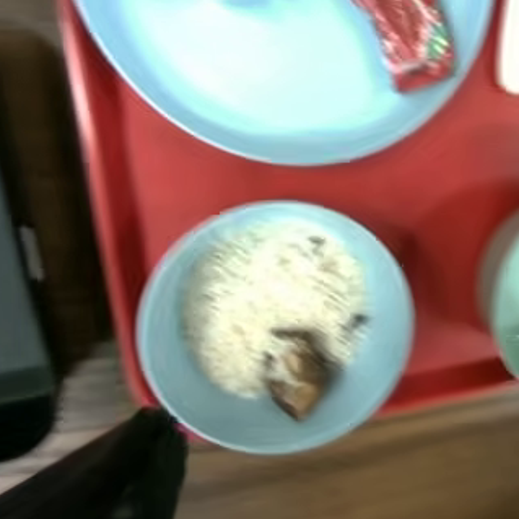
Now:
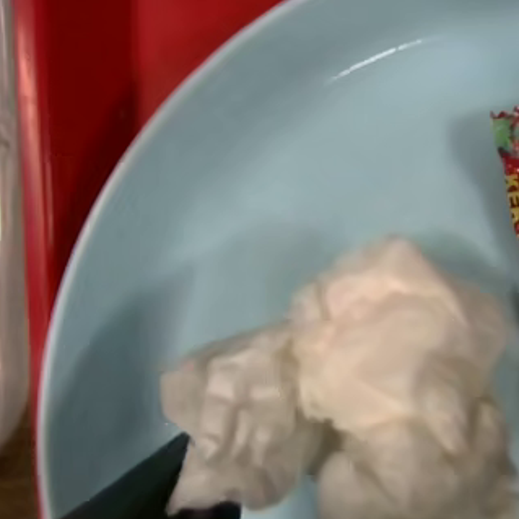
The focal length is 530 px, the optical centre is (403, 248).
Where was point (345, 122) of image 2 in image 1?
out of view
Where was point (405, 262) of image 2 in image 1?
out of view
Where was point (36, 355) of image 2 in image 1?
out of view
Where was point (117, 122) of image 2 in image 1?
out of view
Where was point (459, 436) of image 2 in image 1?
out of view
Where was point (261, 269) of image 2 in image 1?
out of view
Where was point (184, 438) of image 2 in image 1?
on the gripper
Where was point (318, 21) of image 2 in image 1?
out of view
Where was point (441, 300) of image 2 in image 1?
out of view
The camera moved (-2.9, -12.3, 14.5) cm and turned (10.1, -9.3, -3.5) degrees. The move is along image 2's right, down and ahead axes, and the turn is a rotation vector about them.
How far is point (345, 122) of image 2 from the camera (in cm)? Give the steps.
Same point in image 1: out of view, so can't triangulate
Depth ≈ 11.0 cm
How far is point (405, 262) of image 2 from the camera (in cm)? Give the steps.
Same point in image 1: out of view, so can't triangulate
Depth ≈ 9.1 cm
